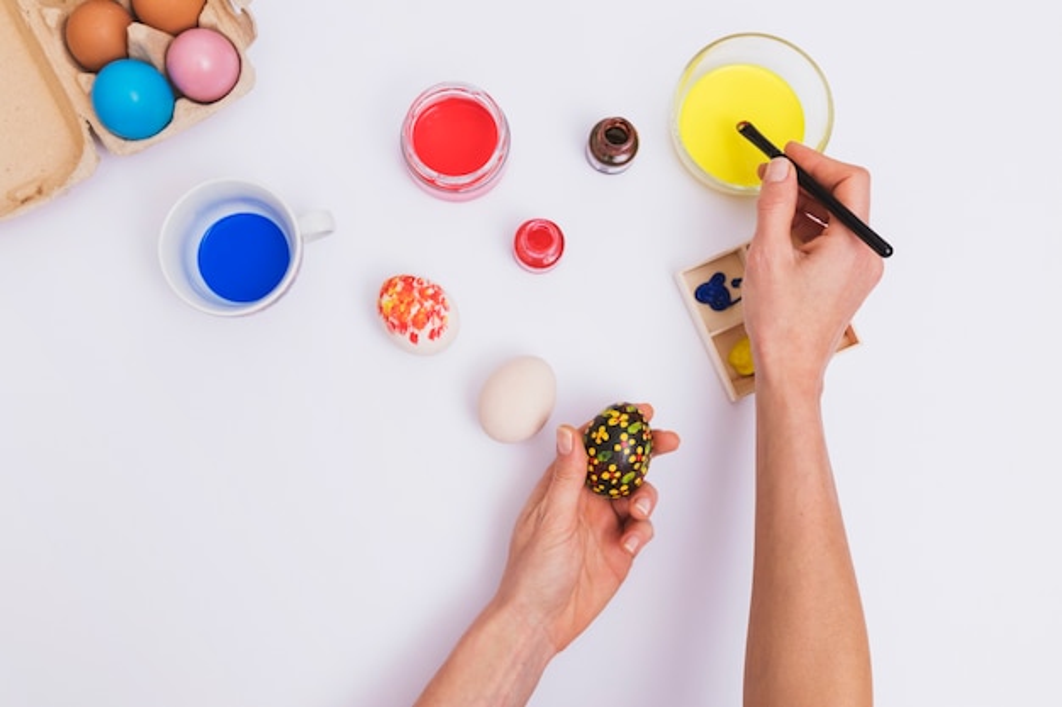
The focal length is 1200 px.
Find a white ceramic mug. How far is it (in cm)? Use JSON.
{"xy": [212, 214], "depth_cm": 73.4}
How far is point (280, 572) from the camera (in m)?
0.739
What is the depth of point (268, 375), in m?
0.745
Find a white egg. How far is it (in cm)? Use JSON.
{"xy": [518, 399], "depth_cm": 71.9}
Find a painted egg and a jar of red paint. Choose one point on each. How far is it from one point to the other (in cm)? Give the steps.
Painted egg: at (618, 450), depth: about 70.9 cm
Jar of red paint: at (455, 141), depth: about 75.4 cm
Offset across the image: about 21.5 cm
Depth offset = 75.4 - 70.9 = 4.5 cm
Total distance = sqrt(offset across the image^2 + depth offset^2) = sqrt(21.5^2 + 4.5^2) = 22.0 cm
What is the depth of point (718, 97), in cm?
77.8
